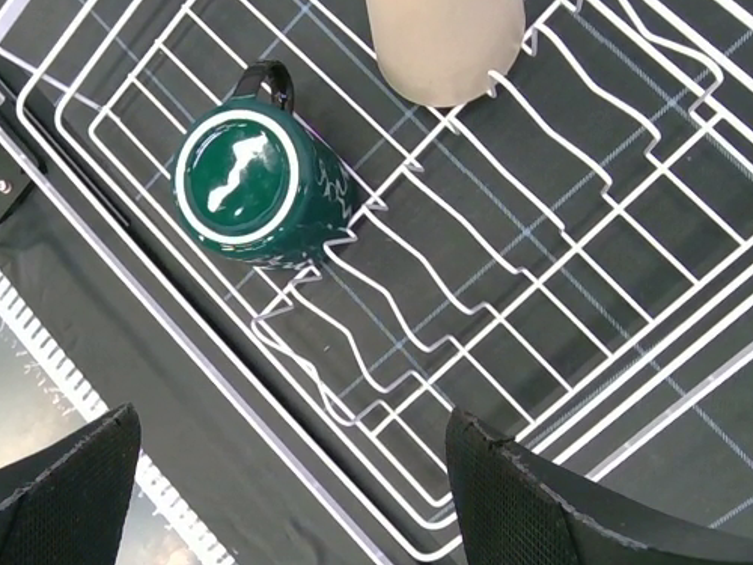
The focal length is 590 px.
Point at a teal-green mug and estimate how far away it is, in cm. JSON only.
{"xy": [264, 193], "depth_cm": 30.3}
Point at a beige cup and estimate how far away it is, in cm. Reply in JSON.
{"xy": [442, 38], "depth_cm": 27.9}
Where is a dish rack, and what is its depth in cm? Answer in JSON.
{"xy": [526, 250], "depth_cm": 37.1}
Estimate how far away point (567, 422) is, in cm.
36.6
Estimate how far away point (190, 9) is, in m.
0.419
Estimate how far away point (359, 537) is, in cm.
30.6
